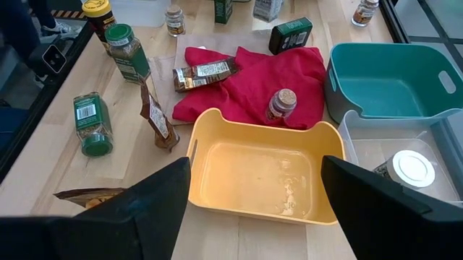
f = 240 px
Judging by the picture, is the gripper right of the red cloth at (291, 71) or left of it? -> left
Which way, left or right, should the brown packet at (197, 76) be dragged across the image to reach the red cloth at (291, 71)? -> right
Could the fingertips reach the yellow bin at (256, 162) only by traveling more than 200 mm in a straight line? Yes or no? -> yes
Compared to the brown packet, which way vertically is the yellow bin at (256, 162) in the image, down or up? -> down
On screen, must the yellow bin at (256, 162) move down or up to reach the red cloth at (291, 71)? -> up
